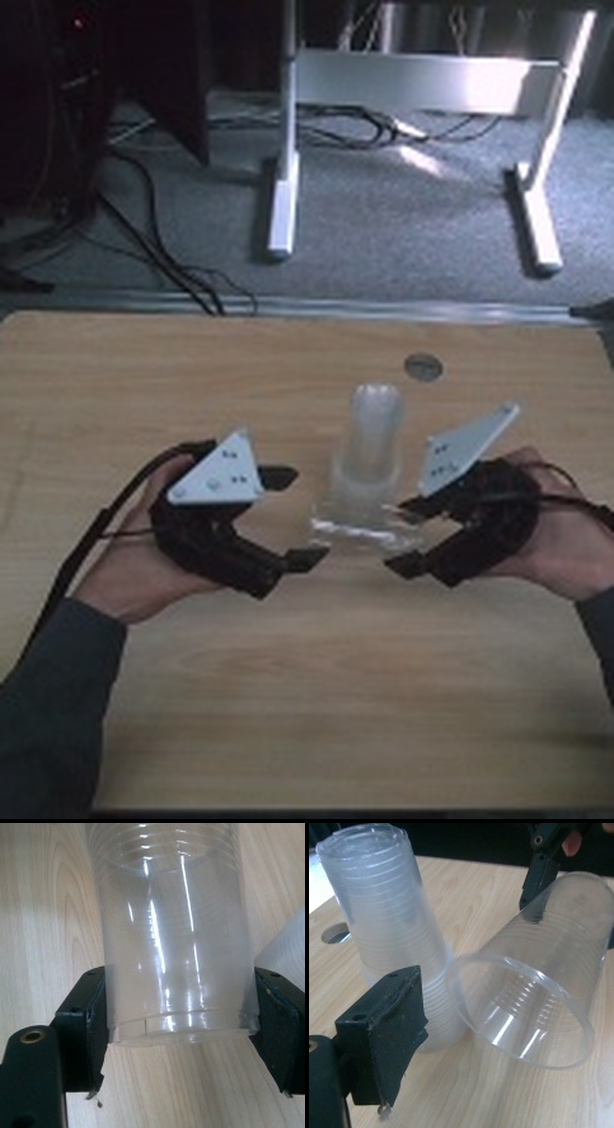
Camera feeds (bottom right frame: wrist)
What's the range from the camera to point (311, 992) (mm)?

About 355mm.

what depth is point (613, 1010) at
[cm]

Its depth is about 26.9cm.

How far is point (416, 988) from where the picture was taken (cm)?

It's about 9.5cm away.

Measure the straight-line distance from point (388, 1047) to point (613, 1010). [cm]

I get 26.1cm.

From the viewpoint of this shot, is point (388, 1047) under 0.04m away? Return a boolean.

False

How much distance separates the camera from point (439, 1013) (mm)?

Estimated at 233mm.

